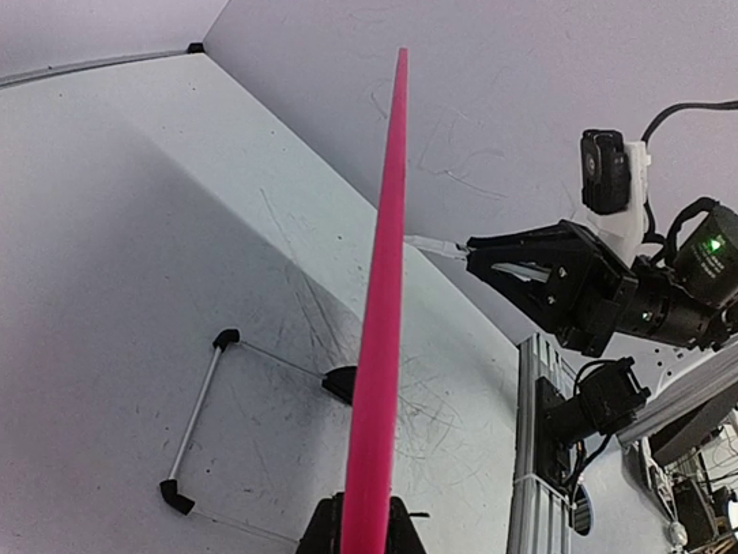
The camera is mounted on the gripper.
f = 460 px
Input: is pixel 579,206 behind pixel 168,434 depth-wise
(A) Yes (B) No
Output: (A)
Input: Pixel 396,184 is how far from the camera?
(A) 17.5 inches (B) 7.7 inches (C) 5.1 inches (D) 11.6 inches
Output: (C)
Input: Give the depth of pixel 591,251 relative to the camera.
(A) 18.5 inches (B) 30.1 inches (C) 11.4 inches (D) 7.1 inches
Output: (C)
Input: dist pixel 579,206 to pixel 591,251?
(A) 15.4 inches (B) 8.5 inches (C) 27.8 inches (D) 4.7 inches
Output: (A)
